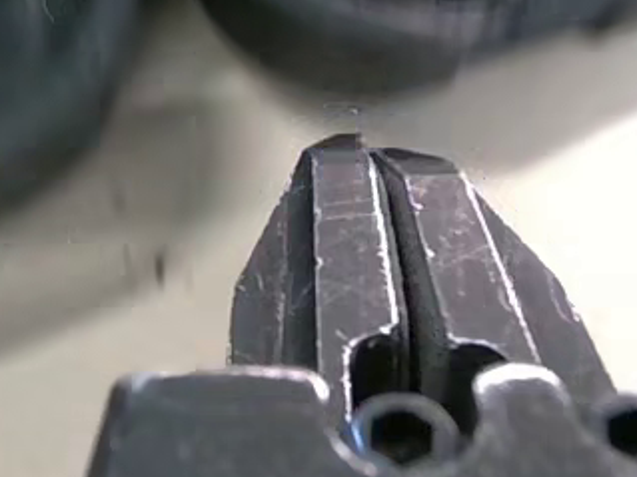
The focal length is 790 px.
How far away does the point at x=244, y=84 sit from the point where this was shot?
5.3 inches
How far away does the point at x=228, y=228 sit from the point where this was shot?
5.0 inches
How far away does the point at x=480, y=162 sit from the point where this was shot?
5.4 inches
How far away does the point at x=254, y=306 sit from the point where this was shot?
2.8 inches
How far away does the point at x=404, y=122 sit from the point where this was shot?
5.3 inches
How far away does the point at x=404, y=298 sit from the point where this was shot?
2.8 inches
